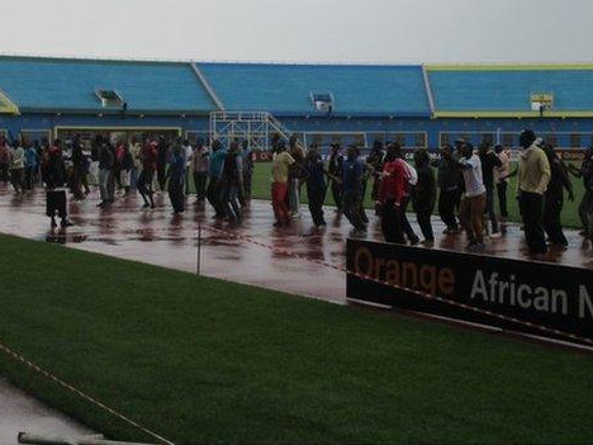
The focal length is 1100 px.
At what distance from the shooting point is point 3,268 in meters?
16.5

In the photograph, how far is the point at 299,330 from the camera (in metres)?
11.3

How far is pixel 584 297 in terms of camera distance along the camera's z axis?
1009cm

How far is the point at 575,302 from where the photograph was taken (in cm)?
1021

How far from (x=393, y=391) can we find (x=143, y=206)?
74.4 feet

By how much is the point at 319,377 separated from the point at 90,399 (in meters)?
1.89

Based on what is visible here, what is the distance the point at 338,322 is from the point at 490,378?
304 centimetres

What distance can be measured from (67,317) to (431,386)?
4.87 m

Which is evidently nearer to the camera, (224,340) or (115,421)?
(115,421)

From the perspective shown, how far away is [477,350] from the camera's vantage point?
33.2 feet

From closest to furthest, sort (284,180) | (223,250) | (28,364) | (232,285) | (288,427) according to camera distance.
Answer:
(288,427) < (28,364) < (232,285) < (223,250) < (284,180)

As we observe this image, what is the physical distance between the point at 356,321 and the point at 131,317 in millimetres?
2463

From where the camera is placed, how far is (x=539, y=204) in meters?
16.6

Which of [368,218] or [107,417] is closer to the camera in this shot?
[107,417]

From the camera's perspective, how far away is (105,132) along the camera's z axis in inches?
2971

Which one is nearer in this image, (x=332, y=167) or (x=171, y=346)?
(x=171, y=346)

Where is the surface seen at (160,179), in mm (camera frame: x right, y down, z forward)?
(-4262, -1349, 34637)

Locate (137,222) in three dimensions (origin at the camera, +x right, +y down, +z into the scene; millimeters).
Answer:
(-3653, 0, 25444)

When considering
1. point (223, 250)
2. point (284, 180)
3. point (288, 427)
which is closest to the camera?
point (288, 427)

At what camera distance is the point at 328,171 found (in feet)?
84.1

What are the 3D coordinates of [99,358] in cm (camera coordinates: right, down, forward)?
(-176, 121, 990)

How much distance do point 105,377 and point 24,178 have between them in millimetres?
30968

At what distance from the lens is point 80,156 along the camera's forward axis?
32602 mm
